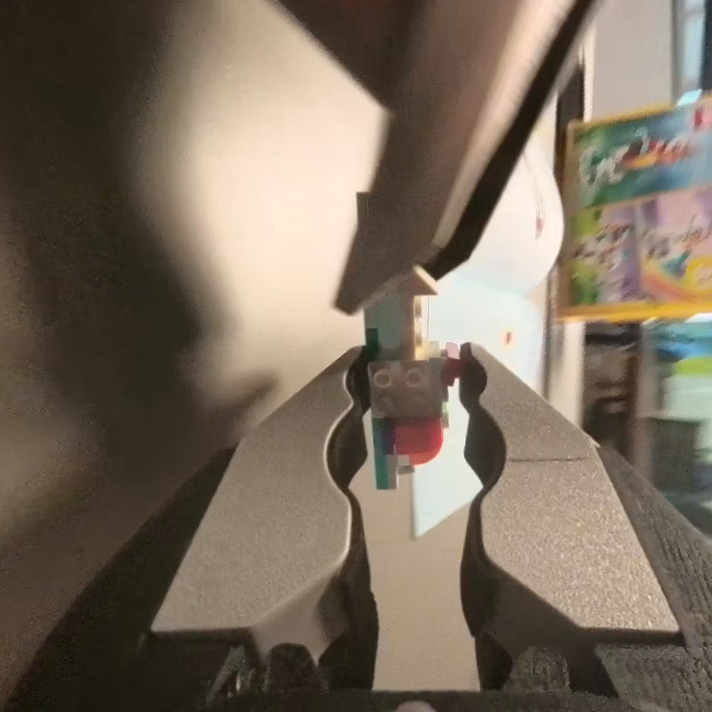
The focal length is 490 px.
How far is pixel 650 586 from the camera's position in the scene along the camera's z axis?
0.06m

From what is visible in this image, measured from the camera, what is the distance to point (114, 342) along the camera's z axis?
113mm

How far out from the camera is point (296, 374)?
157 mm

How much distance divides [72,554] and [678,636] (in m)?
0.11

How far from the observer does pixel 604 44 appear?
327.4 cm

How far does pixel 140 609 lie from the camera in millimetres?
68

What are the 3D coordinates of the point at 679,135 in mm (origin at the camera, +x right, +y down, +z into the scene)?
(290, -195, 419)

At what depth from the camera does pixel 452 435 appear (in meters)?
0.25

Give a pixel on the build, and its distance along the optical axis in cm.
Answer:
[403, 398], 12.6 cm

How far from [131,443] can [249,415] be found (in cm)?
3.4

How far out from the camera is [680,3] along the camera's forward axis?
317.8 centimetres

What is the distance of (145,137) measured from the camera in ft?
0.40

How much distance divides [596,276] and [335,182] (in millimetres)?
357

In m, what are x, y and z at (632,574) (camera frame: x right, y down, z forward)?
(0.040, 0.032, 0.063)
